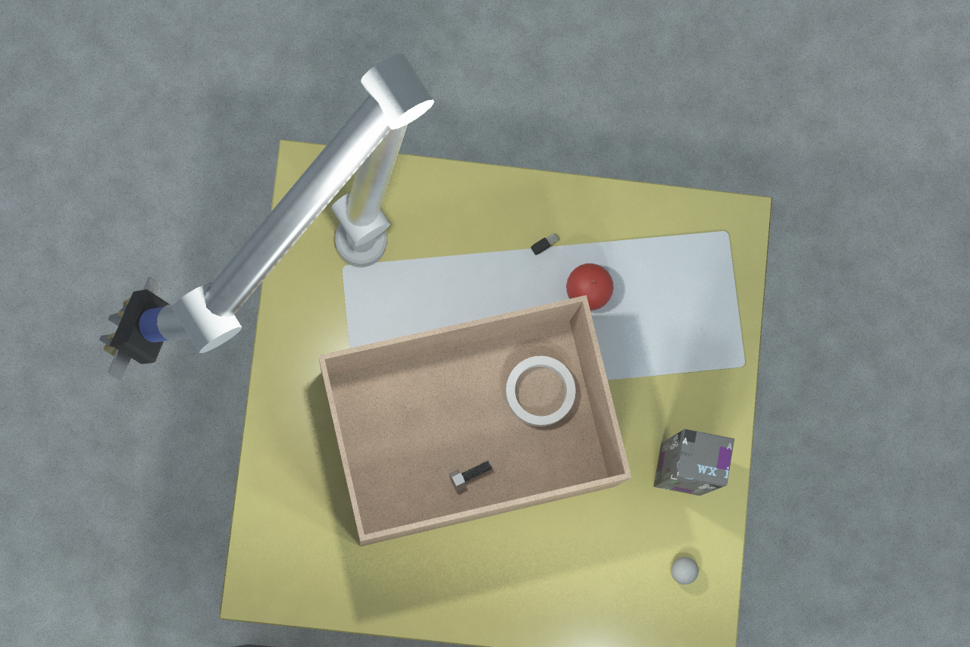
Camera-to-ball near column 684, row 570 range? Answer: The camera is 2.63 metres from the ball near column 684, row 570.
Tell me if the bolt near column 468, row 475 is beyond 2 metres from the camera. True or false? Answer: True.
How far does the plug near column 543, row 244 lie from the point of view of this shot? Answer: That's 2.72 metres.
